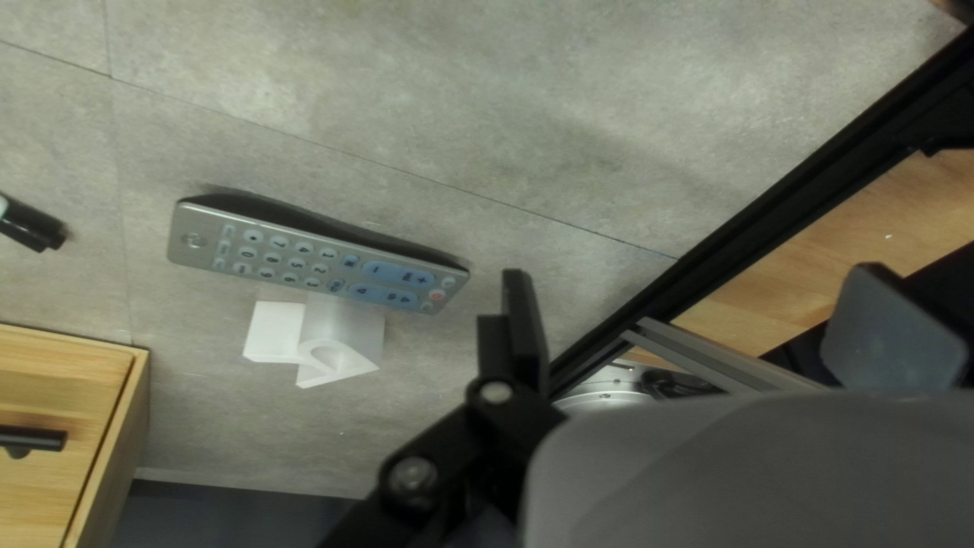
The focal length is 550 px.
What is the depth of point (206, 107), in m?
0.235
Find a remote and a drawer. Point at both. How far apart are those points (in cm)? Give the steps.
Remote: pixel (241, 236), depth ≈ 26.5 cm
Drawer: pixel (72, 379), depth ≈ 36.9 cm
Difference across the image ≈ 18.3 cm
Depth difference = 36.9 − 26.5 = 10.4 cm
Total distance = √(difference across the image² + depth difference²) = √(18.3² + 10.4²) = 21.0 cm
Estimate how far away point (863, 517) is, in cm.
6.8
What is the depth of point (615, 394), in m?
0.476
